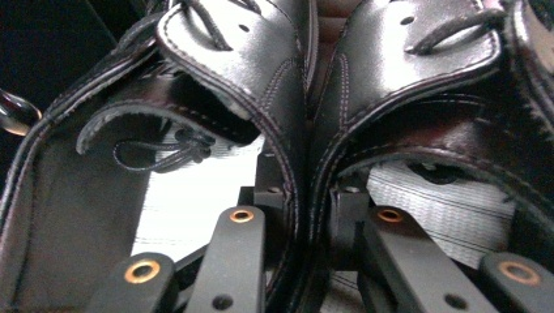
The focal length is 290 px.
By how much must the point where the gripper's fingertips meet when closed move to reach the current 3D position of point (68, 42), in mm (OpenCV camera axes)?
(-747, -412, 889)

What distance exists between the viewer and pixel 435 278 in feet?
0.183

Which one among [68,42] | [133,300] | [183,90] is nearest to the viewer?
[133,300]

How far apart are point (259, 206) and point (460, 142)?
0.052 m

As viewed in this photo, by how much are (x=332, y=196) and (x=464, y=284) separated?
0.110 feet

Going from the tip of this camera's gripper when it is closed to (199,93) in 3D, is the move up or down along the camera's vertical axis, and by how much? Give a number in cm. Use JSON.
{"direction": "up", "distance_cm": 2.4}

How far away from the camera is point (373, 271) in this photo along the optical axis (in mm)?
75

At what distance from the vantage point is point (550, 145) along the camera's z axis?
0.215 ft

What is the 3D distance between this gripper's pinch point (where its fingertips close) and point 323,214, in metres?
0.034

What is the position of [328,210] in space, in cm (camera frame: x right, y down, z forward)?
(1.4, 1.5, 7.9)

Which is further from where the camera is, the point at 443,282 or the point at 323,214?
the point at 323,214

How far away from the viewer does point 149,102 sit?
0.245 ft

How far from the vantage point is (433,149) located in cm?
6.7

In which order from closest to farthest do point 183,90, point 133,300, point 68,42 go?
point 133,300
point 183,90
point 68,42

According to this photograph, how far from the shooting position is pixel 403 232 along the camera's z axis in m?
0.066

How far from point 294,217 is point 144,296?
0.040m

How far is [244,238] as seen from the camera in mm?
64

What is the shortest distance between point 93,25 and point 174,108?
125.1 centimetres

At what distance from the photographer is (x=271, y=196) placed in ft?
0.250

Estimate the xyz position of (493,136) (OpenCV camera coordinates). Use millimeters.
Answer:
(52, -5, 67)

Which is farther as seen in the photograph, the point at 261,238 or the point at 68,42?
the point at 68,42

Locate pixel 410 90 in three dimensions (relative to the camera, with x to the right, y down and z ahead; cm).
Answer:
(3.2, -1.6, 6.8)

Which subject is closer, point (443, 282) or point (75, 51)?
point (443, 282)

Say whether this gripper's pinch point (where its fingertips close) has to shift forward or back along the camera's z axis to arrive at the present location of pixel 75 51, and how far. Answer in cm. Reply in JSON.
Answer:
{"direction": "forward", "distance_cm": 91.0}

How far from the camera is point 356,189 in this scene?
0.076 metres

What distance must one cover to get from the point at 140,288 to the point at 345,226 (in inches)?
2.00

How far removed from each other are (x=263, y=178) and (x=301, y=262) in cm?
2.8
